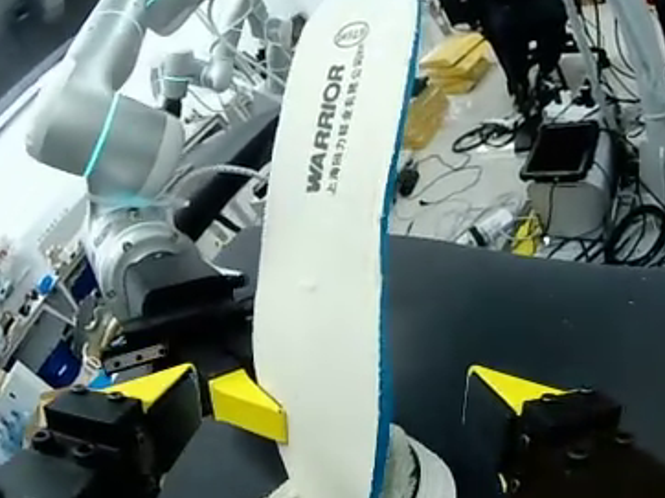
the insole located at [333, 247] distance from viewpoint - 13.3 centimetres
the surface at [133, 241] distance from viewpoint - 28.7 centimetres
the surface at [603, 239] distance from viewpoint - 90.1 centimetres
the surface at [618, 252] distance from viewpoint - 85.1 centimetres
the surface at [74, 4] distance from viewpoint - 309.6 centimetres
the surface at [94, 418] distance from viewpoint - 6.5 centimetres
